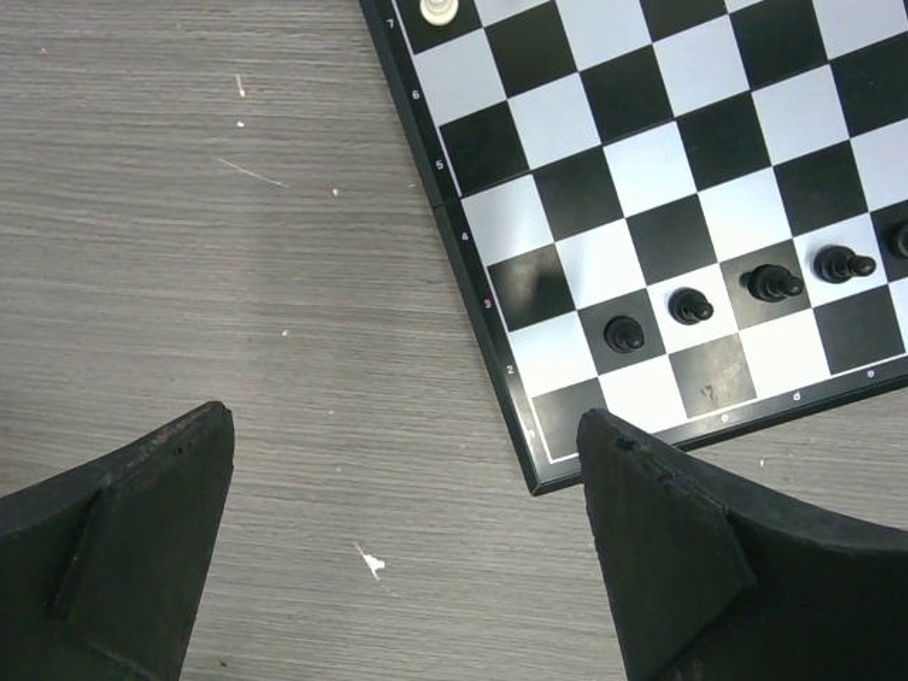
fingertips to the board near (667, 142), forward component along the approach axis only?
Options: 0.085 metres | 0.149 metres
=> 0.149 metres
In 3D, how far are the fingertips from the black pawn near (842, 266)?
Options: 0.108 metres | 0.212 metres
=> 0.212 metres
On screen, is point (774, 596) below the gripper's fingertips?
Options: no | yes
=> yes
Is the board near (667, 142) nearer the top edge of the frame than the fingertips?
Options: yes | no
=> yes
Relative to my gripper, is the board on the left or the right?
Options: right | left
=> right
